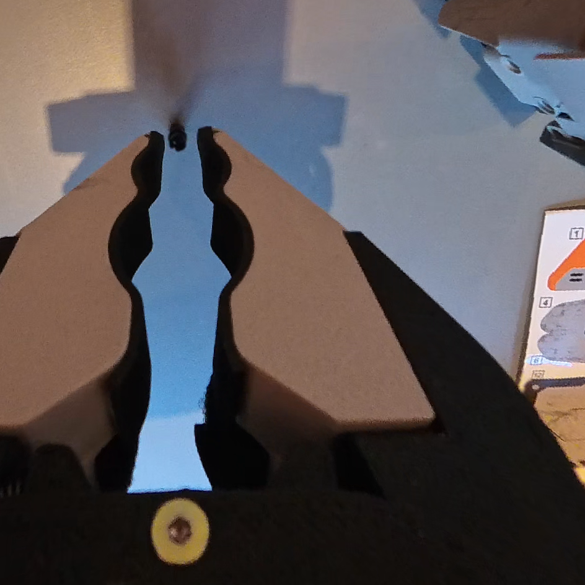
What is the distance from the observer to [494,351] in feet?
0.747

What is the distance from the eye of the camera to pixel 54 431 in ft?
0.214

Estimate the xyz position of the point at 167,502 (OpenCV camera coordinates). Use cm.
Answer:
(-1.4, 2.1, 5.7)

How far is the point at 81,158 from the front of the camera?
0.150 meters

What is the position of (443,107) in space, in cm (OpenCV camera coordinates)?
(4.9, -6.3, 17.0)

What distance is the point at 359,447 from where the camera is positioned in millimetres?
70

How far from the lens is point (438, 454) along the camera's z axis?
71 mm

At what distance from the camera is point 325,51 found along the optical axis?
15.1 centimetres

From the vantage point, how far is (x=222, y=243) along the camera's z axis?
0.357 ft

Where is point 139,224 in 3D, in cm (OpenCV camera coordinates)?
(-3.3, -1.5, 10.3)

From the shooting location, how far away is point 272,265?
91 millimetres

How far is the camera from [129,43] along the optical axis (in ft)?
0.443
